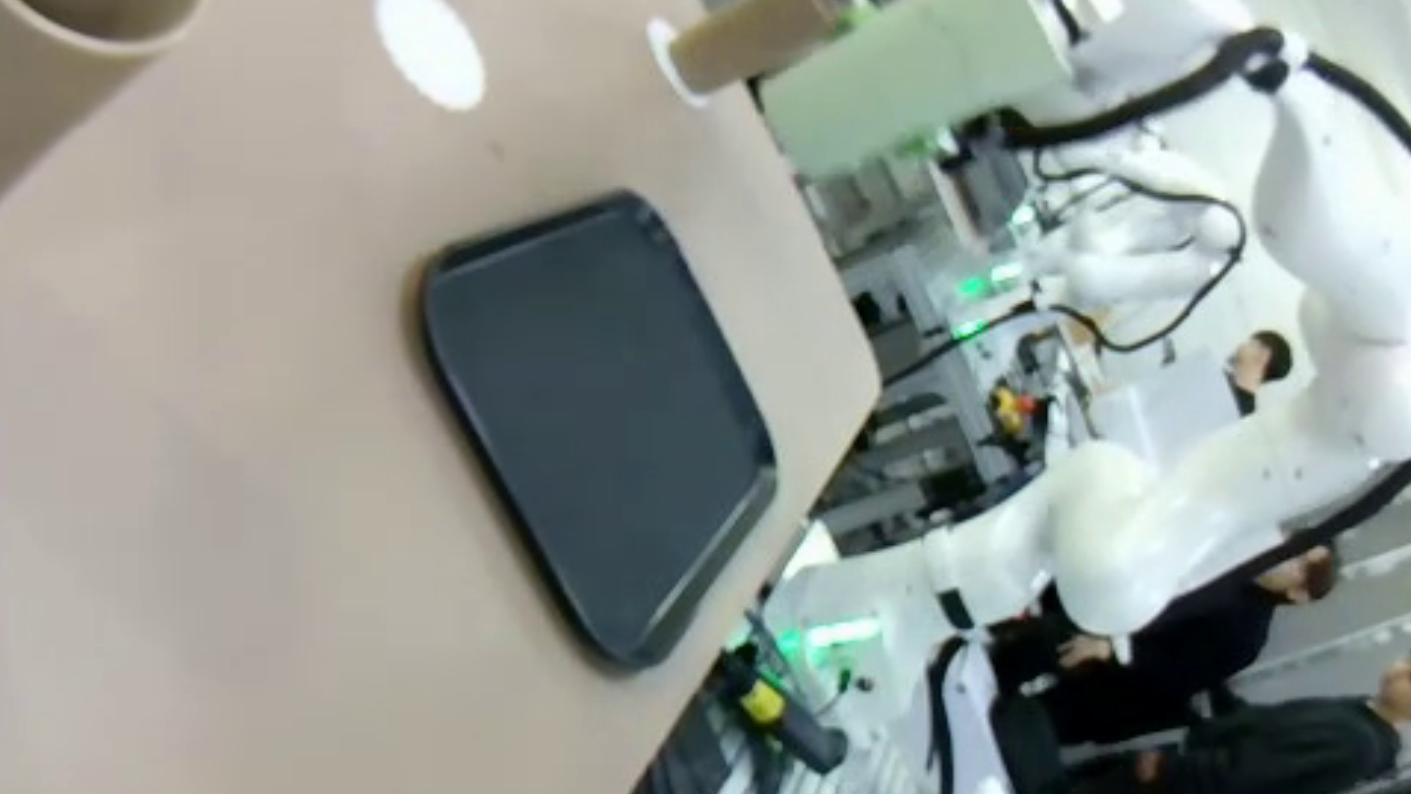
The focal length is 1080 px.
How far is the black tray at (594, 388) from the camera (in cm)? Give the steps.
Actual span ~ 26.2 cm
Edges: (516, 229), (701, 598)
Span in pixels = sqrt((701 - 516)**2 + (598 - 229)**2) = 413 px
Distance from the camera = focal length * actual span / span in pixels = 1080 * 26.2 / 413 = 68.5 cm
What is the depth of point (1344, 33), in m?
4.093
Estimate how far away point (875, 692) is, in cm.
113.9
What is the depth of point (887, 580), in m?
1.113
